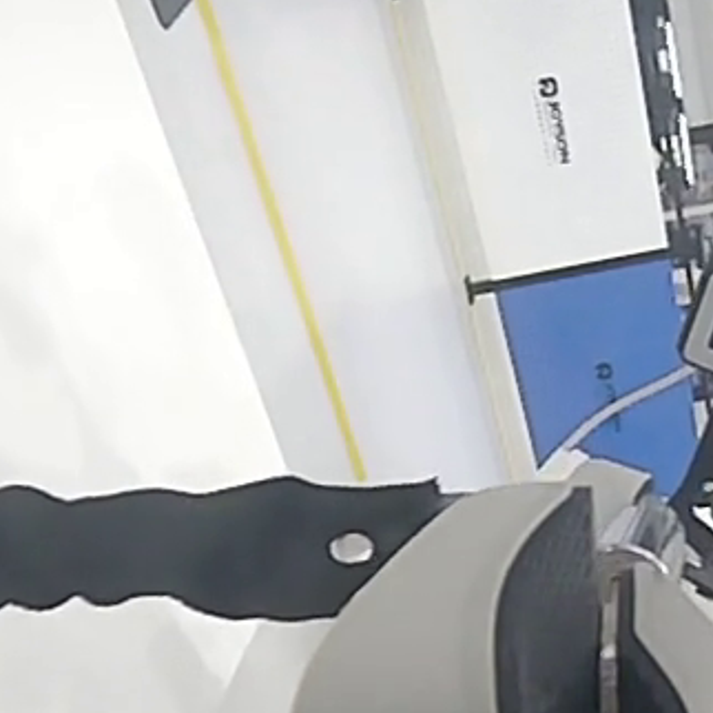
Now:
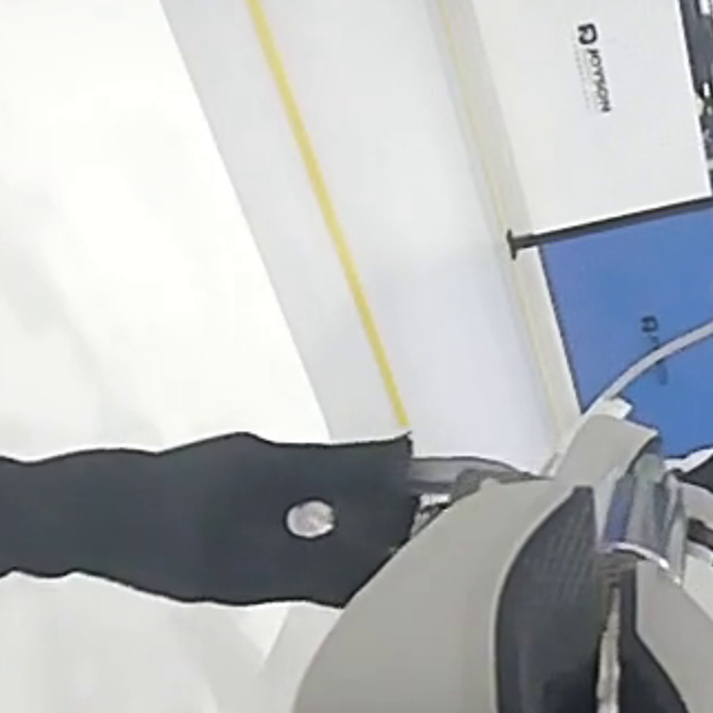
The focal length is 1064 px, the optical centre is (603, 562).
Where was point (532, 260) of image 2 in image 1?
[489, 305]
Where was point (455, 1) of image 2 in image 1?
[418, 50]
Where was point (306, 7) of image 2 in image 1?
[272, 51]
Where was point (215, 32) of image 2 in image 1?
[181, 74]
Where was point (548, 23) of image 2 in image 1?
[509, 75]
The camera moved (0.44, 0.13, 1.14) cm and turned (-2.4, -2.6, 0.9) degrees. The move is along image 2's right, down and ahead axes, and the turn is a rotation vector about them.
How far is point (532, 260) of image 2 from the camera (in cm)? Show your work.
In image 1: (489, 305)
Lens distortion: small
Corrected for the turn = (489, 305) rotated by (2.4, 2.6, -0.9) degrees = (532, 260)
Parallax in x = 532 - 532 = 0 px, too small to triangulate
Depth by eye ≈ 459.8 cm
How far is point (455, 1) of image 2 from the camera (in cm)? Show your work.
In image 1: (418, 50)
Lens distortion: too large to triangulate
Depth by eye ≈ 415.2 cm
